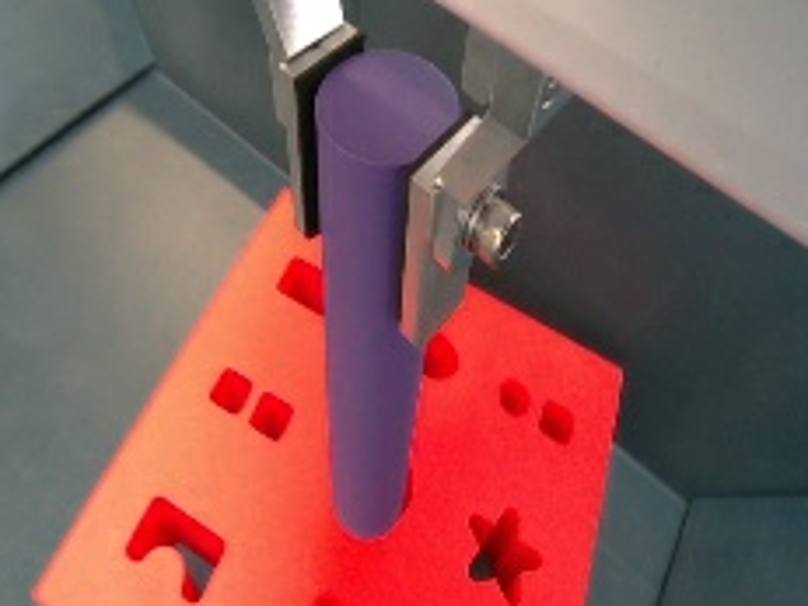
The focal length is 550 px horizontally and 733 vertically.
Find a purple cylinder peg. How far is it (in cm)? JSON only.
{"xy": [376, 113], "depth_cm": 12.2}
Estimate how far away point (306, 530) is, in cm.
26.6
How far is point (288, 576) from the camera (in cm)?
25.6
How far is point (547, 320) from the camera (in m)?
0.358
